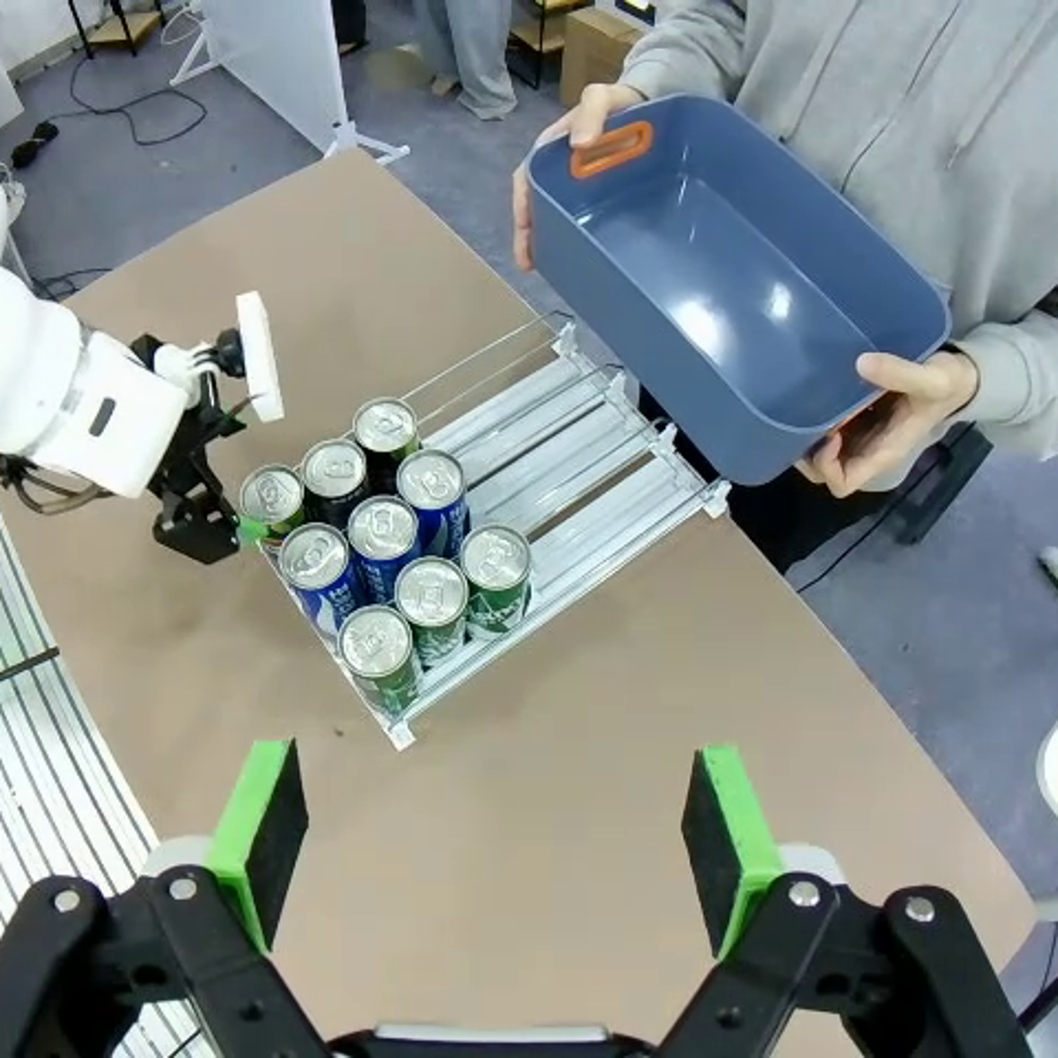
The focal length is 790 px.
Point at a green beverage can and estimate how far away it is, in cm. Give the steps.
Position in the image: (494, 560)
Opposite edges: (470, 583), (530, 583)
Size in the image = 530 - 470 = 60 px
Physical size ~ 4.2 cm
Depth = focal length * physical size / size in the image = 790 * 4.2 / 60 = 55.3 cm
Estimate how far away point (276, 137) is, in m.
2.16
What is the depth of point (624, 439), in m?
0.76
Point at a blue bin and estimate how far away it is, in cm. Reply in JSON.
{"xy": [730, 276], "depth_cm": 57.8}
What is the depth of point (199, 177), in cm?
210.1
